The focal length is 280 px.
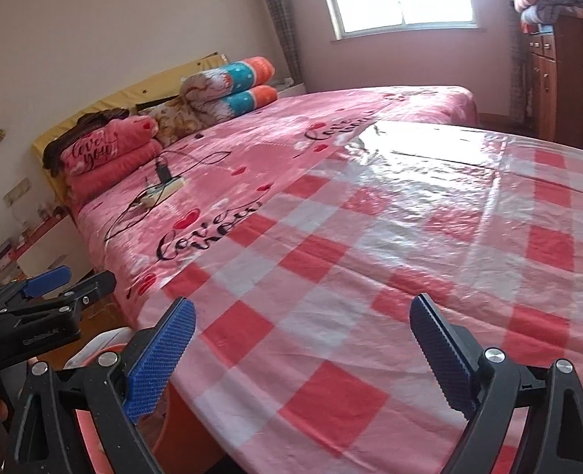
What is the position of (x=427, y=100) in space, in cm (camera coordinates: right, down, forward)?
(59.3, -59.2, 101.6)

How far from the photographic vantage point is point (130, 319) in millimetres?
519

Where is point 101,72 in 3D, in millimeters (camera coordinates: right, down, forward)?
(-1534, -1263, 1550)

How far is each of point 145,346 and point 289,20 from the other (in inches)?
128.46

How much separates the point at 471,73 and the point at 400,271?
2.51 meters

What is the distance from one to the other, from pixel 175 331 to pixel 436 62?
2.71 metres

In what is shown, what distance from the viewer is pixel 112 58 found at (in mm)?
1571

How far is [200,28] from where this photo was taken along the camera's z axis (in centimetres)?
202.0

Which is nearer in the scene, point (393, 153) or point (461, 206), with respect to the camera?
point (461, 206)

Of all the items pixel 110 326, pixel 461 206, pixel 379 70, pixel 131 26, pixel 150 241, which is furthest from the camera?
pixel 379 70

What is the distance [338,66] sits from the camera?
247.8 cm

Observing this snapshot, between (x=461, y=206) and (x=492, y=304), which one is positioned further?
(x=461, y=206)

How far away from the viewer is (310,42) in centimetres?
247.2

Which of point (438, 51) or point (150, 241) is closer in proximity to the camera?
point (150, 241)

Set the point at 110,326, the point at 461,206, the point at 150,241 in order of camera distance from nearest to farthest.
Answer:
1. the point at 461,206
2. the point at 150,241
3. the point at 110,326

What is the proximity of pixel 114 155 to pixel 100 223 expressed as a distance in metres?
0.65

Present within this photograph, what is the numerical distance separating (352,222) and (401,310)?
0.439ft

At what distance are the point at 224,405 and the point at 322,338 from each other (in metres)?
0.10

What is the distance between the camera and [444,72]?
1891mm

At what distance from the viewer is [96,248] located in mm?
827

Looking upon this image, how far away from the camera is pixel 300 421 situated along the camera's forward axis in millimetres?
162

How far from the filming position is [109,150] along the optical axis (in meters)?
1.30

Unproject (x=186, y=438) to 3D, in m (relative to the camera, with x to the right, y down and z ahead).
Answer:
(-0.127, 0.241, 0.255)
